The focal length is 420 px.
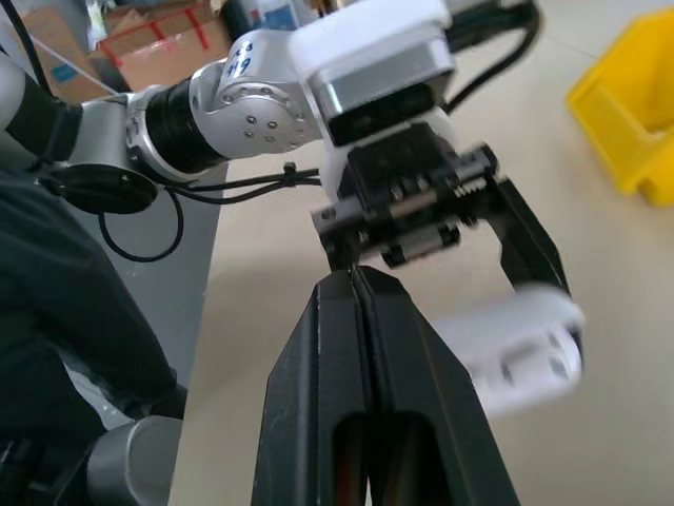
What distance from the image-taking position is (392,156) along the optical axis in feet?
0.479

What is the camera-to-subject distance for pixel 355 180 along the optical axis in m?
0.149

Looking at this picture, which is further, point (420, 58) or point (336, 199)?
point (336, 199)

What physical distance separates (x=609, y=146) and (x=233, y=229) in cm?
28.2

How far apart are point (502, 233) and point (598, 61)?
236 millimetres

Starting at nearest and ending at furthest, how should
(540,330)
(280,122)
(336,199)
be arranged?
(540,330) < (336,199) < (280,122)

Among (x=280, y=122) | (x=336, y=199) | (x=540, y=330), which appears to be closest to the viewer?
(x=540, y=330)

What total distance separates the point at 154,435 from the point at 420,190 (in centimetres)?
37.7

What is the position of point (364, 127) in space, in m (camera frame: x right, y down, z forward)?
(0.011, -0.042, 0.139)

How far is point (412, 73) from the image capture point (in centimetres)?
12.0

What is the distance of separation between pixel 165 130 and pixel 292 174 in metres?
0.102

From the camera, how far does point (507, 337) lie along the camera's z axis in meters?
0.112

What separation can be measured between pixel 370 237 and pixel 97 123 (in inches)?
8.38

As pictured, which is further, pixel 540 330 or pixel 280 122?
pixel 280 122

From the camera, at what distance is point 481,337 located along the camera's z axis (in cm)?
11.4

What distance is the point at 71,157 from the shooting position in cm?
26.4

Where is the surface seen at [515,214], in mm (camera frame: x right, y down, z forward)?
(60, -12, 134)

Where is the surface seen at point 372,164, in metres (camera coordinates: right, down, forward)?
(0.015, -0.031, 0.146)

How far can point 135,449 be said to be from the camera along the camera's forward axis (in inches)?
14.86

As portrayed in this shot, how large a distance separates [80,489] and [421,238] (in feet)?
1.369

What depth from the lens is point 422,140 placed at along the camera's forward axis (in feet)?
0.482

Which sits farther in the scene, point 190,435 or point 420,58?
point 190,435

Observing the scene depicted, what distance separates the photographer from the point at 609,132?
0.258 meters
